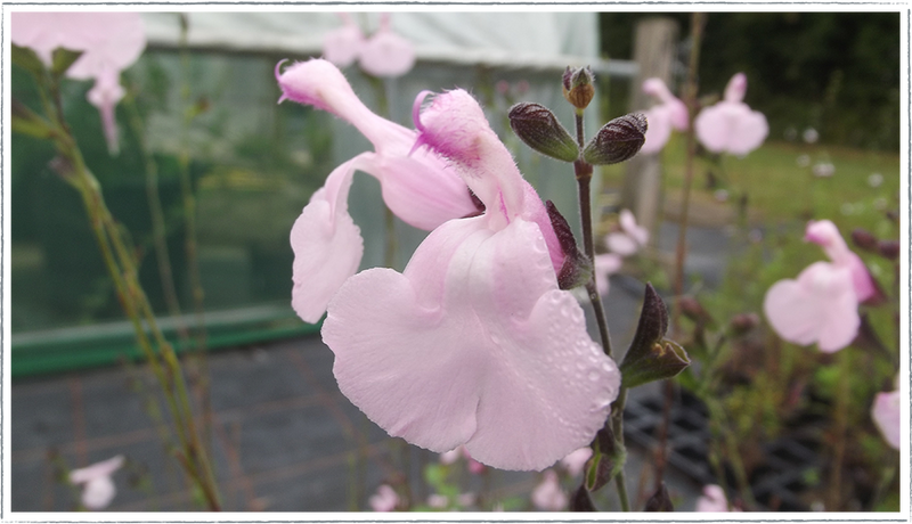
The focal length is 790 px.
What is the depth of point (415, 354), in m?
0.089
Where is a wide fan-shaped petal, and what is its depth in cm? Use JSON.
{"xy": [815, 308], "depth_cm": 16.0}
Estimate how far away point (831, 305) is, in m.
0.159
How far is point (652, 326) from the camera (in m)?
0.099
